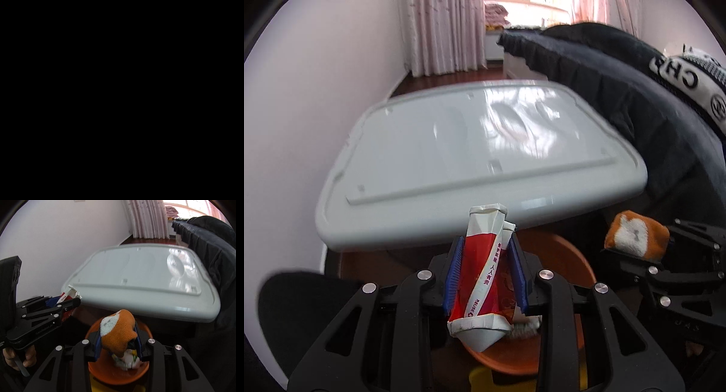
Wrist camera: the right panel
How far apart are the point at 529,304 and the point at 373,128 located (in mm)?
477

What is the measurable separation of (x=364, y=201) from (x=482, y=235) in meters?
0.234

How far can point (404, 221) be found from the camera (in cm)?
22.1

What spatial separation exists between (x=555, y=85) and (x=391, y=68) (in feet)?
4.652

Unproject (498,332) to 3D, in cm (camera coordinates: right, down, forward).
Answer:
(0.6, 6.9, 7.6)

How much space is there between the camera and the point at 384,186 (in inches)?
10.27

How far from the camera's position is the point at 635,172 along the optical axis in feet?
0.890

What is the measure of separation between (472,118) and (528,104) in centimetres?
15.6

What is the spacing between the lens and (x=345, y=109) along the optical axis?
2.035 feet

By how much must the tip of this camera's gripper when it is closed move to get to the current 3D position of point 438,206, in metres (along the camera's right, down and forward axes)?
(-0.064, -0.020, 0.106)

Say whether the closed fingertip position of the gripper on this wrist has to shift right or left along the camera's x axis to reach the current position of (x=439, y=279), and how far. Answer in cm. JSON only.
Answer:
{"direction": "left", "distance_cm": 2.1}

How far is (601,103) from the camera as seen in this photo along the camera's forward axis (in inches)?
15.49

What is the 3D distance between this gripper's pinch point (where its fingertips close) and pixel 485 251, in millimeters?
36

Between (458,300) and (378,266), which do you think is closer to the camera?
(458,300)

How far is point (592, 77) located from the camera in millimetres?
388

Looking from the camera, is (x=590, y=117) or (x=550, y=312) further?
(x=590, y=117)

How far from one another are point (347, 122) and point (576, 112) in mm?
950

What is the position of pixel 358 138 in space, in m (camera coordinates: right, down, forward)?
(-0.302, -0.136, 0.348)

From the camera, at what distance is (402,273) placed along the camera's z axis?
1.760ft

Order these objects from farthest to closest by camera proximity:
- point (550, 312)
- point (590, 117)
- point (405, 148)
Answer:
1. point (590, 117)
2. point (405, 148)
3. point (550, 312)

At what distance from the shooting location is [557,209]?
0.234 metres

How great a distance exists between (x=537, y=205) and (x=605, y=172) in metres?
0.154

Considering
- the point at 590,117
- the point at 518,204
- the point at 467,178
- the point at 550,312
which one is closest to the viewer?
the point at 550,312

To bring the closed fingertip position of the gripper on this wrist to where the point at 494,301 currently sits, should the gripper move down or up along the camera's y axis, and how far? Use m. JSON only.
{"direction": "down", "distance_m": 0.021}

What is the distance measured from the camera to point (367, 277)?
0.517 metres

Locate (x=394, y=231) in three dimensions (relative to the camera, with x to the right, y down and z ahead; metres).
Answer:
(-0.116, 0.044, 0.211)

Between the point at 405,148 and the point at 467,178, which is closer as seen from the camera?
the point at 467,178
